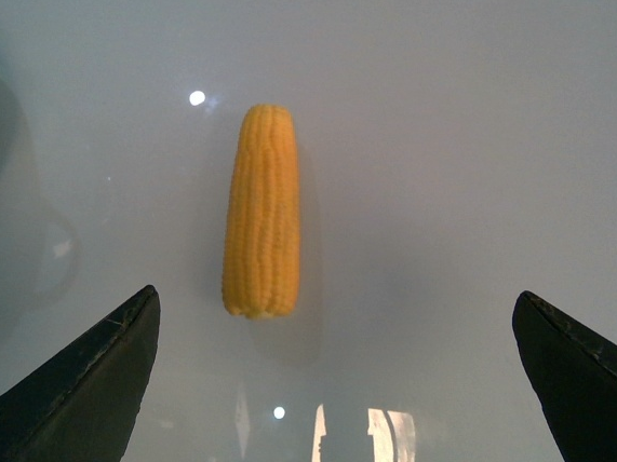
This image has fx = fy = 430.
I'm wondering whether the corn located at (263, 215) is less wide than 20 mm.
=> No.
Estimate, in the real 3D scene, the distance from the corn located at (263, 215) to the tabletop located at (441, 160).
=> 157 mm.
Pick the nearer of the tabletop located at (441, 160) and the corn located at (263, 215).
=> The corn.
